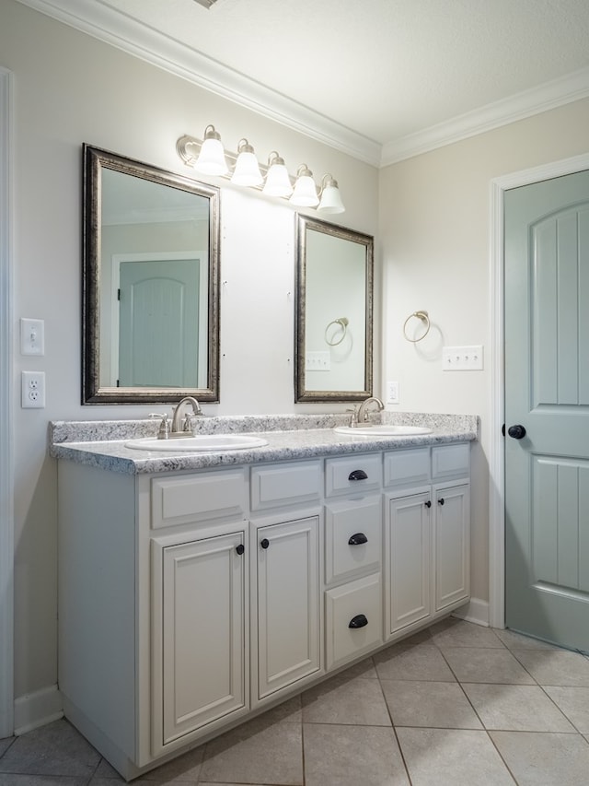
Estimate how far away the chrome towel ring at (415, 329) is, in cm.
275.8
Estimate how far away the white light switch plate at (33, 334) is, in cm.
172.9
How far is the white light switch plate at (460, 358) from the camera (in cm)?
259.8
